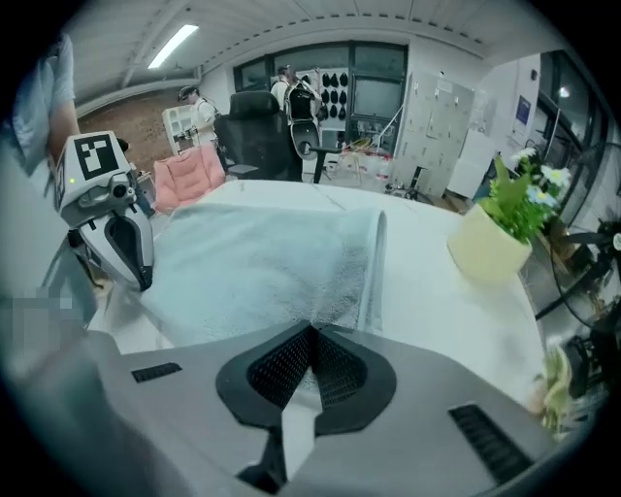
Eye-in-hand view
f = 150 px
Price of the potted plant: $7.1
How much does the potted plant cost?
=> $7.1
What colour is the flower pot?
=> Pale yellow
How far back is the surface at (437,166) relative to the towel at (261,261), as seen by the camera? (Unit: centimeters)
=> It's 143.0 cm deeper.
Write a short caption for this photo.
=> Two grippers work around a cloth on a white table, with people in the room behind.
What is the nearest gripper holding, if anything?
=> Nothing clearly visible
